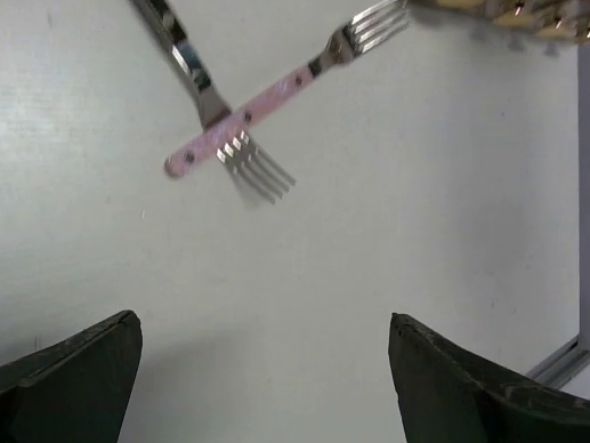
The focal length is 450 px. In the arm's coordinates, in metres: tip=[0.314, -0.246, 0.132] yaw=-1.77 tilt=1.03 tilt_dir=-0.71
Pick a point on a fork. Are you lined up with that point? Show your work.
Fork: pixel (377, 23)
Going straight down, the gripper lands at: (134, 297)
Offset right in the picture: about 0.181 m
Offset up in the picture: about 0.196 m
Picture right, in the arm's axes = (cos(yaw), sin(yaw)) = (cos(-1.77), sin(-1.77)) = (-0.198, -0.980)
Picture up, in the arm's axes = (-sin(yaw), cos(yaw)) = (0.980, -0.198)
Move = offset right * picture right + offset up * picture up = 0.181 * (-0.198, -0.980) + 0.196 * (0.980, -0.198) = (0.156, -0.216) m
Target = tip + move = (0.314, -0.246) + (0.156, -0.216) = (0.470, -0.462) m
Distance to move = sqrt(0.156^2 + (-0.216)^2) = 0.266 m
Lined up (within 0.02 m)? 0.266 >= 0.02, so no
